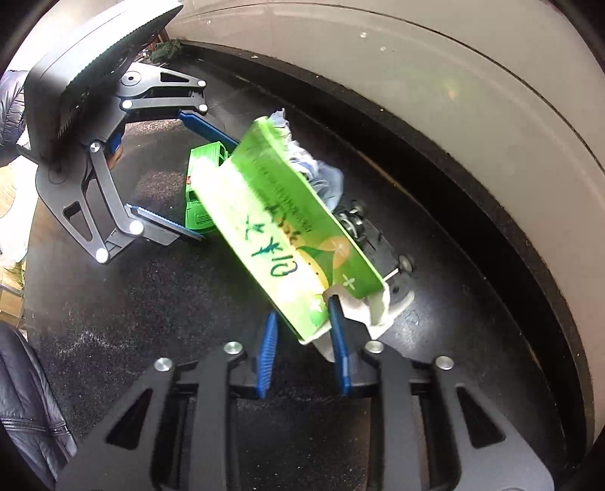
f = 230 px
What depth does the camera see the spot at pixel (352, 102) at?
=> Around 15.0 centimetres.
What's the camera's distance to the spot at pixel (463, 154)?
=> Around 11.1 centimetres.
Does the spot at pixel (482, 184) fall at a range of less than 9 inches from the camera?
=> Yep.
